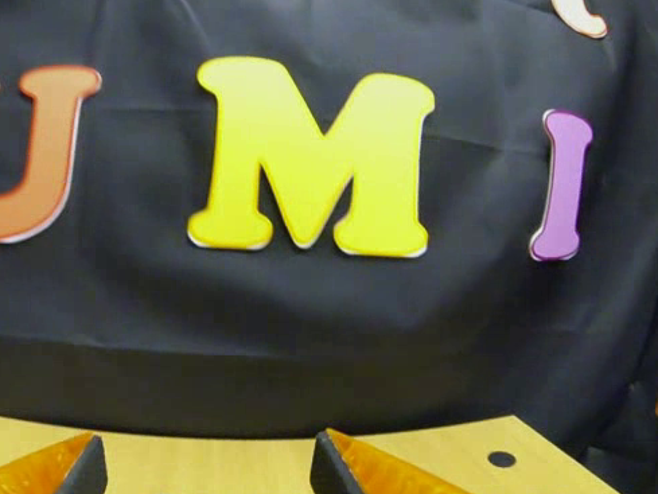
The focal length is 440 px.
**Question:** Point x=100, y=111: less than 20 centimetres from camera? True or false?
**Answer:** False

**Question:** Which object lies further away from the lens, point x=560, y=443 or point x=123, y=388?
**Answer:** point x=560, y=443

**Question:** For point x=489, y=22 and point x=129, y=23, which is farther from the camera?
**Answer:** point x=489, y=22

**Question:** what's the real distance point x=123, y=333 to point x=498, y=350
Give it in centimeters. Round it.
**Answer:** 64

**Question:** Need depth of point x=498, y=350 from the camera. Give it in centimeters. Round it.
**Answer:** 74

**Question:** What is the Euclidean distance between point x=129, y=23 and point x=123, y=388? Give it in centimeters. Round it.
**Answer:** 62

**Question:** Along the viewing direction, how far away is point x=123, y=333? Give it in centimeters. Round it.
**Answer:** 52

